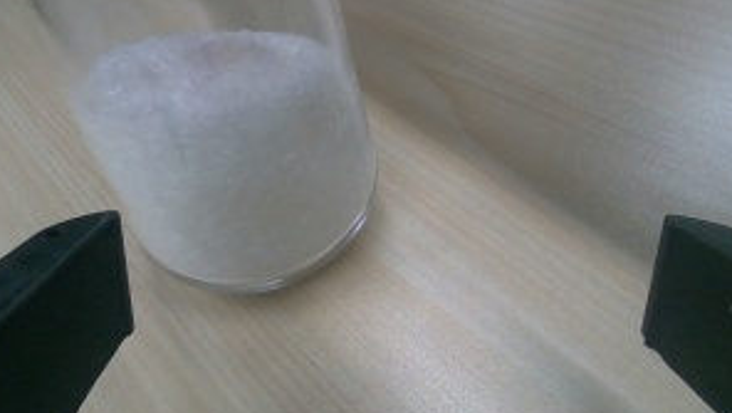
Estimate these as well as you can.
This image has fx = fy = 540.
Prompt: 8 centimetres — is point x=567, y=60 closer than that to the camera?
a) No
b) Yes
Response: a

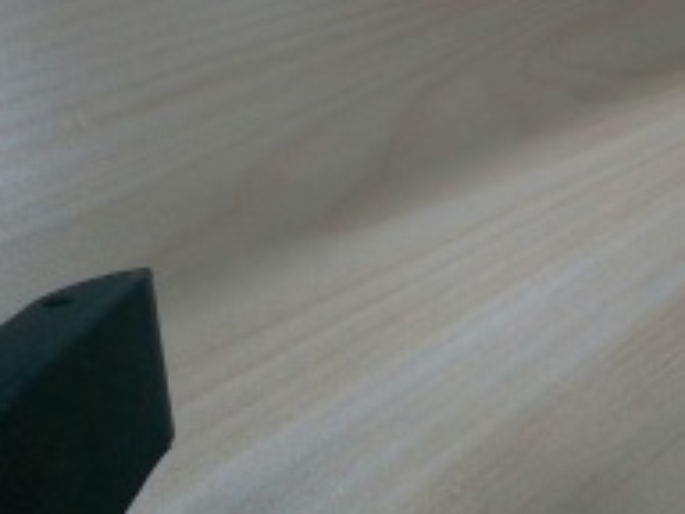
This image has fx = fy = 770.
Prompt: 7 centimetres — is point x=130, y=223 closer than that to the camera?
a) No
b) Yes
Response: a

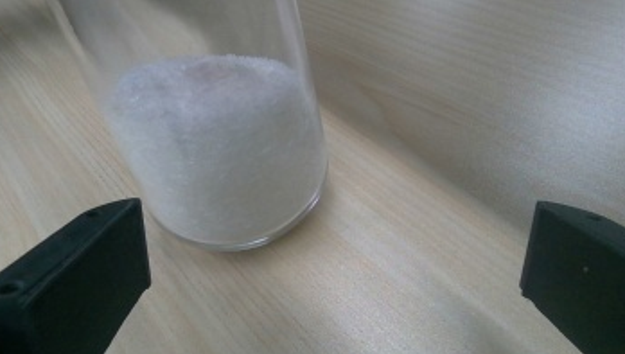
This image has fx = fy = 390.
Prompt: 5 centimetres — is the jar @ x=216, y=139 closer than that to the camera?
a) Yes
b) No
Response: b

